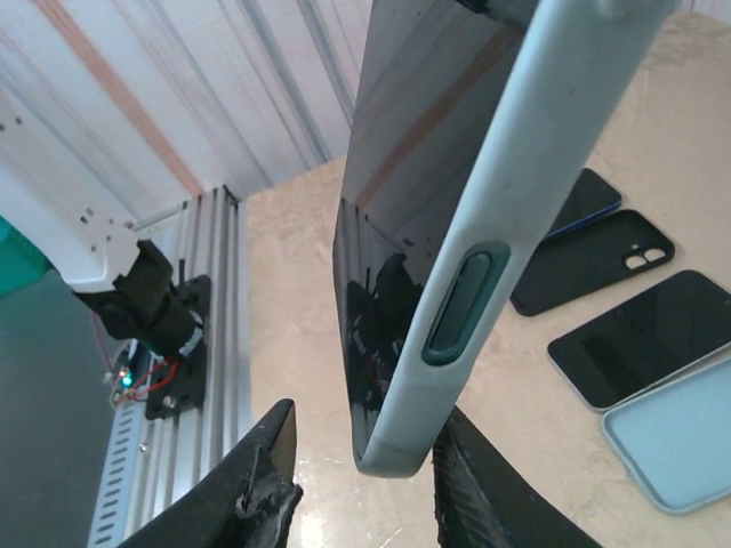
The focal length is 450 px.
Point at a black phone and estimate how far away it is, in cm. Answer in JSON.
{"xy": [676, 322], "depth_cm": 36.1}
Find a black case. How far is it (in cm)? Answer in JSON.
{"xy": [572, 265], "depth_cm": 43.2}
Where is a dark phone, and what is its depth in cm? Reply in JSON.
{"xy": [592, 199], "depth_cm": 46.6}
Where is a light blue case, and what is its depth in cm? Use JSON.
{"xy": [668, 434], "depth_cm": 31.8}
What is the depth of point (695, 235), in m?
0.412
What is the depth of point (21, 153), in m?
0.354
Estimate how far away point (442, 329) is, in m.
0.064
